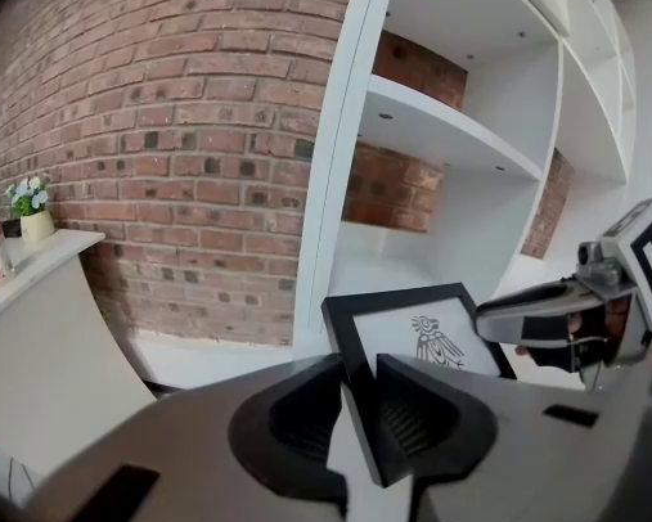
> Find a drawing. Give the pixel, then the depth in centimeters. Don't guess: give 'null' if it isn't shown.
(x=435, y=343), 11.9 cm
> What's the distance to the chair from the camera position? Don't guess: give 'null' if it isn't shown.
null
